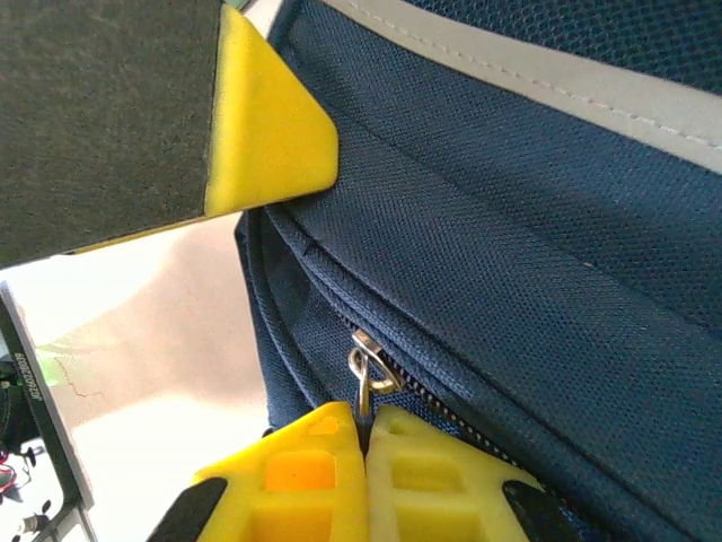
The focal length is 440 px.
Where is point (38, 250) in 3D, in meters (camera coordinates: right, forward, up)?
(-0.048, 0.065, 0.003)

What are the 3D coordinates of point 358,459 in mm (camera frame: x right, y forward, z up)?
(0, 69, -30)

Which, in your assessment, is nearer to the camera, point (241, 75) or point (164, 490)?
point (241, 75)

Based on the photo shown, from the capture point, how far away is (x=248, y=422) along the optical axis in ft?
0.79

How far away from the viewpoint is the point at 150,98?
0.07 m

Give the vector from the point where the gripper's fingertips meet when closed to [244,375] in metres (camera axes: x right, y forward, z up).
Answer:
(-0.065, 0.152, -0.024)

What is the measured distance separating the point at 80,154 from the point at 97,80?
1.1 centimetres

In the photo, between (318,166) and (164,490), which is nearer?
(318,166)

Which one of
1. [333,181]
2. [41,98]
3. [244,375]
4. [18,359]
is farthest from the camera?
[18,359]

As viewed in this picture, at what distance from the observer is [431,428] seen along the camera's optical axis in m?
0.08

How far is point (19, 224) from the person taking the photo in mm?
64

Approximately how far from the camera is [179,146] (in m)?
0.07

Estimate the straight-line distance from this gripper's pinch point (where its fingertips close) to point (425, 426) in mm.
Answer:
18

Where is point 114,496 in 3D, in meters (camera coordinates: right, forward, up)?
(-0.152, 0.273, -0.140)

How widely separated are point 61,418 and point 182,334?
11.9 centimetres

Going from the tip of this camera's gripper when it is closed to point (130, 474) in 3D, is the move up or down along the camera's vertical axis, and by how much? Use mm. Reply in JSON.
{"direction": "down", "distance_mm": 92}

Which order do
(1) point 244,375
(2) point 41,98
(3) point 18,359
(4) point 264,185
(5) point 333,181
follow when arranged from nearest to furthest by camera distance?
(2) point 41,98 < (4) point 264,185 < (5) point 333,181 < (1) point 244,375 < (3) point 18,359

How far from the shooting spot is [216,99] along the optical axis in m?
0.07

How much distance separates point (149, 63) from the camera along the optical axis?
0.07 m

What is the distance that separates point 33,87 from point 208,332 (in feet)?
0.70

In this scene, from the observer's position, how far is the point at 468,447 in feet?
0.24

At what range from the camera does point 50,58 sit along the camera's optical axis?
63mm

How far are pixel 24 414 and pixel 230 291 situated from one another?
0.19 m

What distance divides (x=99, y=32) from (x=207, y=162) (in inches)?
0.92

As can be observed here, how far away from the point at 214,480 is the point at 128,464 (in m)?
0.26

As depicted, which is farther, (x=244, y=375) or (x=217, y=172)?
(x=244, y=375)

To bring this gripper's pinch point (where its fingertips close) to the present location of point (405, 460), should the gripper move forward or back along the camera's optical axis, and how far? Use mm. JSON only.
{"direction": "back", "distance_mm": 23}
